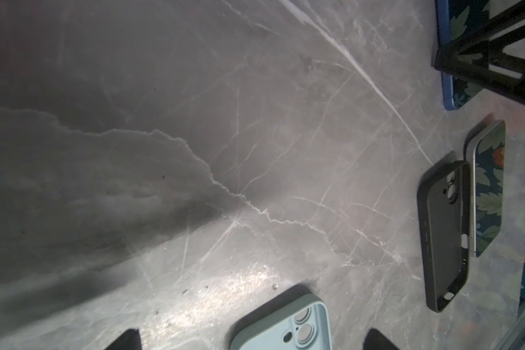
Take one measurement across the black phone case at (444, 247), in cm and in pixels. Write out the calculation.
Real span ~ 15.6 cm
Opposite edges: (443, 165), (445, 306)
Apparent span = sqrt((445 - 443)**2 + (306 - 165)**2) = 141 px
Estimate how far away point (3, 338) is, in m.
0.097
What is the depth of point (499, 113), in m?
0.283
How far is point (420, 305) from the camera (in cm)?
26.3
